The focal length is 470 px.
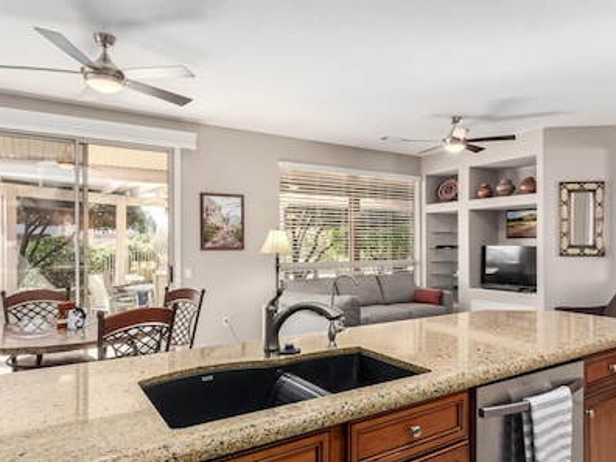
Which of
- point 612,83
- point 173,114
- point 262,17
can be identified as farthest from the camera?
point 173,114

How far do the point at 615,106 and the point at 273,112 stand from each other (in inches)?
141

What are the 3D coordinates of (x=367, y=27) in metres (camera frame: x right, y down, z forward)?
(0.40, -1.32, 3.06)

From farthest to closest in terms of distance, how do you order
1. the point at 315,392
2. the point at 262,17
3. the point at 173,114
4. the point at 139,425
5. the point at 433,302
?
the point at 433,302, the point at 173,114, the point at 262,17, the point at 315,392, the point at 139,425

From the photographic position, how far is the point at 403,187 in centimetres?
744

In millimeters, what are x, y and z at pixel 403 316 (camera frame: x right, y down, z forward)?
(1245, 1098, 5968)

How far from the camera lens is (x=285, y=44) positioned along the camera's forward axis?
3.40 meters

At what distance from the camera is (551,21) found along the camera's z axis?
2.82 metres

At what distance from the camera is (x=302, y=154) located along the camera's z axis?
637cm

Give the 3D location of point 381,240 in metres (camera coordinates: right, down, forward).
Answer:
(1.16, 0.14, 7.20)

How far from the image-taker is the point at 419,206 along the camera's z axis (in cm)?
742

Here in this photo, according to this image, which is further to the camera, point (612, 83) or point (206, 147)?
point (206, 147)

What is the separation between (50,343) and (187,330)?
1.05 m

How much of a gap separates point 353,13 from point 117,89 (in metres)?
1.59

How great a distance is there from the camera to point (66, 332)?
3.52m

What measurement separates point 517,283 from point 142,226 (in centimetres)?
464

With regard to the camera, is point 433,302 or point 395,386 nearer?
point 395,386

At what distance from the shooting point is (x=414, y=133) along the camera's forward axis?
5890 mm

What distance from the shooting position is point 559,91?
411cm

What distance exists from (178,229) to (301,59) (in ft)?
8.57

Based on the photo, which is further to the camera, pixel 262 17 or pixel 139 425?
pixel 262 17

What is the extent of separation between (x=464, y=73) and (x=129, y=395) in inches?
137

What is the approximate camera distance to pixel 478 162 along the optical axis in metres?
6.41
